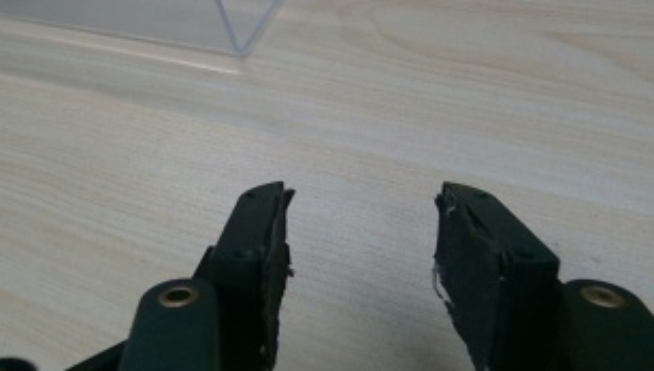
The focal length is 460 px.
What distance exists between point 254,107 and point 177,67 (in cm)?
4.4

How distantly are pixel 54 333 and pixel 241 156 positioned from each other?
81 millimetres

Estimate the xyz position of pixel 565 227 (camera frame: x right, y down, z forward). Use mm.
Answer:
(70, 12, 135)

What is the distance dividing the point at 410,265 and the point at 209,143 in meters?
0.09

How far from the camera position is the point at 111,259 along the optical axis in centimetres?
15.0

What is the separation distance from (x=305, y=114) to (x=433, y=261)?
0.235 ft

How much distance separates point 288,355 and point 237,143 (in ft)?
0.25

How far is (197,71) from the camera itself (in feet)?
0.63

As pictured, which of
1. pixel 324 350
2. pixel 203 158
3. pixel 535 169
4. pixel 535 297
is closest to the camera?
pixel 535 297

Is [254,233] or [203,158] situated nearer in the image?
[254,233]

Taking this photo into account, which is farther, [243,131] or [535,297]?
[243,131]

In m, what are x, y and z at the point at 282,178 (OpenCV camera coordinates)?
(-0.015, -0.003, 0.158)

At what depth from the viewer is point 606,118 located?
15.3cm

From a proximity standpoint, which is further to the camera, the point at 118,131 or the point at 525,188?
the point at 118,131

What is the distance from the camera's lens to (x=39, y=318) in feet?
0.47

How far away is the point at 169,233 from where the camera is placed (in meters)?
0.15

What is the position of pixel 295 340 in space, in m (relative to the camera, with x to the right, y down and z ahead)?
(-0.009, 0.043, 0.128)

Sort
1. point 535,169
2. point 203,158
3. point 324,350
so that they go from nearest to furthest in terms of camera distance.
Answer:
point 324,350
point 535,169
point 203,158

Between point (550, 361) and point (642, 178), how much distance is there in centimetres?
9.7

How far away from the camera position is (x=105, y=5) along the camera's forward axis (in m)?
0.19

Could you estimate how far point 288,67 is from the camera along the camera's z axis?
185 mm

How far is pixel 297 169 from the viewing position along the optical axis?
0.521 ft

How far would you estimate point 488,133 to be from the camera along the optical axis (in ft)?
0.51
